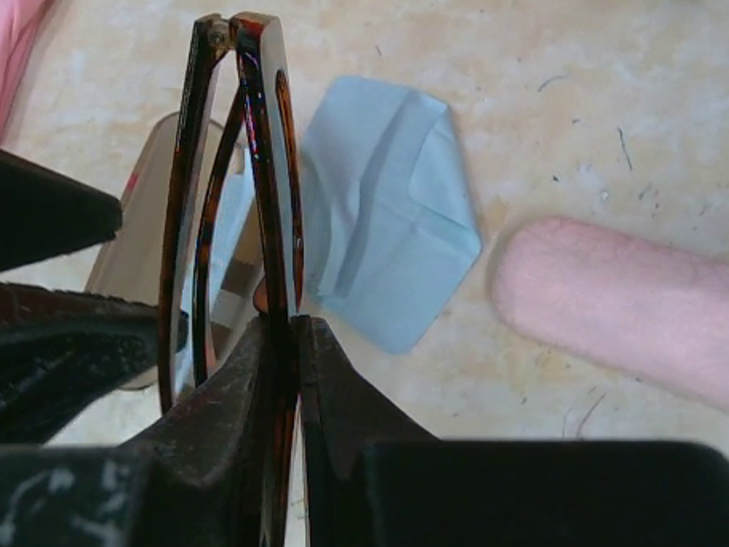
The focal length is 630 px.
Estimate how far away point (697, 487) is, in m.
0.033
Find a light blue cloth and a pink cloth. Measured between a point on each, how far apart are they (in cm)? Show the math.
Light blue cloth: pixel (390, 226), depth ≈ 35.1 cm
Pink cloth: pixel (728, 335), depth ≈ 26.1 cm
Offset in the image plane ≈ 13.9 cm
Depth offset = 35.1 - 26.1 = 9.0 cm
Total distance = sqrt(offset in the image plane^2 + depth offset^2) = sqrt(13.9^2 + 9.0^2) = 16.6 cm
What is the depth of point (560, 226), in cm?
29.5
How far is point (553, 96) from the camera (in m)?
0.349
